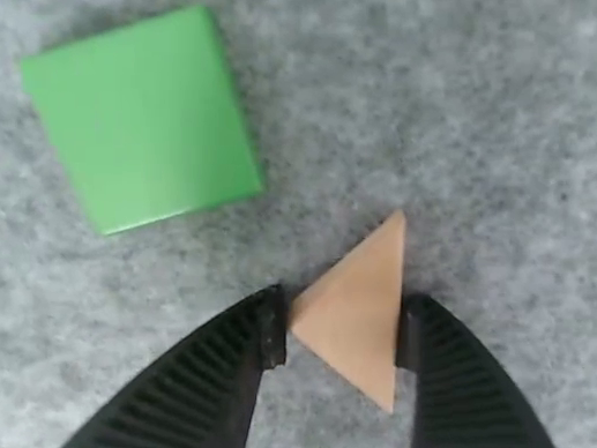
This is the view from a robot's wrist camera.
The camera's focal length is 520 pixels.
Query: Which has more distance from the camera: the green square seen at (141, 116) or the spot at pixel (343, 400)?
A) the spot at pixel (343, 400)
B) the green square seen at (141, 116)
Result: A
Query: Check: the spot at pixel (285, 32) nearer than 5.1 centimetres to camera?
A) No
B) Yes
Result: A
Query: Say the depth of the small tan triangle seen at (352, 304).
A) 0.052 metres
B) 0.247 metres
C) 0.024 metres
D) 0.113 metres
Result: D
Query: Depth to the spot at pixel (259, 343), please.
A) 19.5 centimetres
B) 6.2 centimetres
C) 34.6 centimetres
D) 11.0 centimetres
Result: D
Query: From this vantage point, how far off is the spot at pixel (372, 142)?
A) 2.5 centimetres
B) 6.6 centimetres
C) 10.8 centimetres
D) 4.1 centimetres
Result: C
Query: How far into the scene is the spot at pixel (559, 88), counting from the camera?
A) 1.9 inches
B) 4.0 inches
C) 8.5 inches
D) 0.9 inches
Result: B
